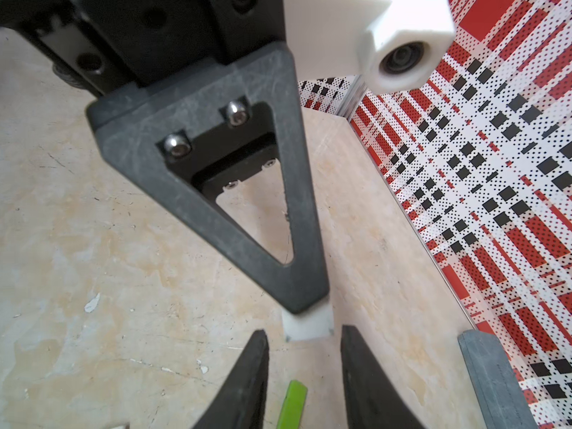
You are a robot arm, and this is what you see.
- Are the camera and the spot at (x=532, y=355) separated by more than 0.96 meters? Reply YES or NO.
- NO.
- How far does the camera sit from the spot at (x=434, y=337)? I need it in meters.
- 0.375 meters.
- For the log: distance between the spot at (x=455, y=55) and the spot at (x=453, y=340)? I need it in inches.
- 20.7 inches.
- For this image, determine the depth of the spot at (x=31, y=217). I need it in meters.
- 0.261 meters.
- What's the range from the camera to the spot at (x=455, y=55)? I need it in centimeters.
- 47.7 centimeters.
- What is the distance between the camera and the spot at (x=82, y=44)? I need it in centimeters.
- 6.5 centimeters.
